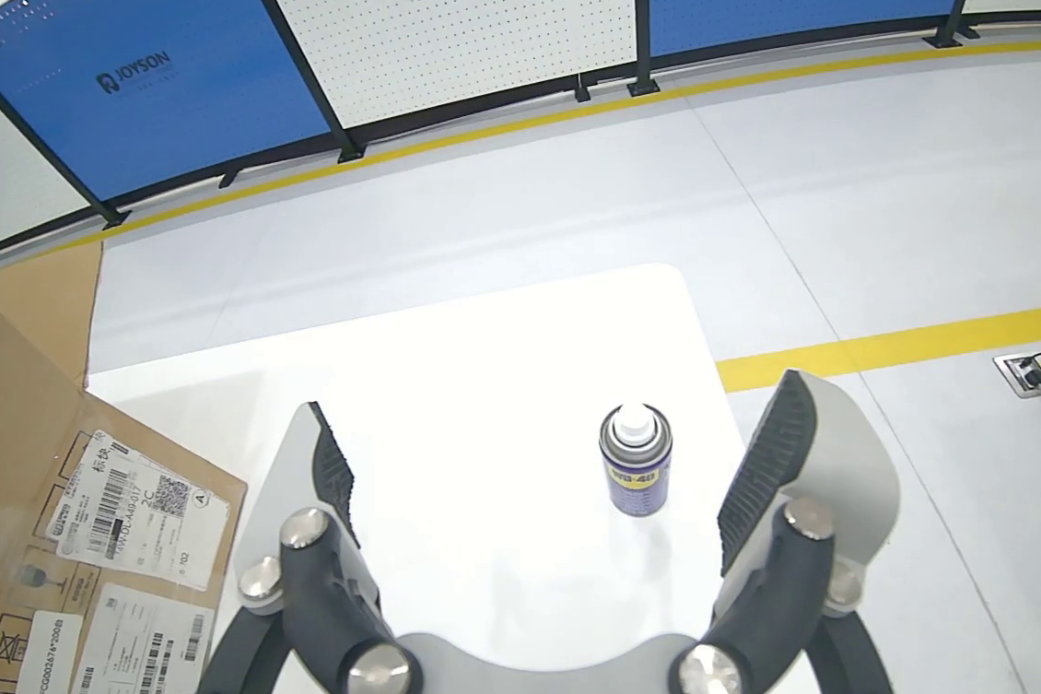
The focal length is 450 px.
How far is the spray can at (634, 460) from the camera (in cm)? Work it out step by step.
Actual size ≈ 4.1 cm
Edge pixels: (602, 460), (671, 460)
Size in the image = 671 − 602 = 69 px
Depth = focal length × actual size ÷ size in the image = 450 × 4.1 ÷ 69 = 26.7 cm
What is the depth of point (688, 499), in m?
0.330
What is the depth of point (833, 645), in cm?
7.3
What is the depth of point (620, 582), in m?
0.308
